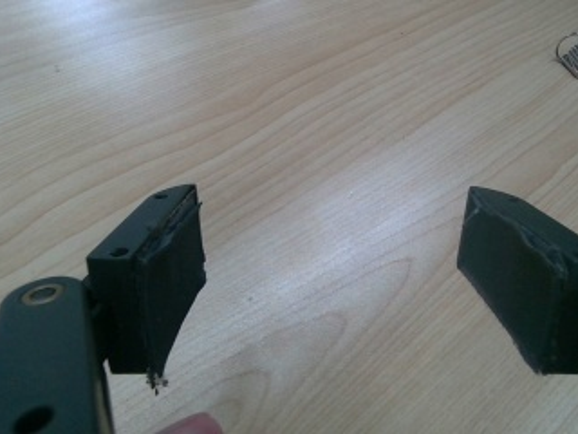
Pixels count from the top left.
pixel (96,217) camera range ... 17.7 cm
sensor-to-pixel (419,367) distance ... 14.5 cm
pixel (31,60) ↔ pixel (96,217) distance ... 12.5 cm
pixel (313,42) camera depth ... 25.2 cm
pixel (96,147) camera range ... 19.9 cm
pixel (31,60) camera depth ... 23.3 cm
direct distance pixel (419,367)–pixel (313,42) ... 20.3 cm
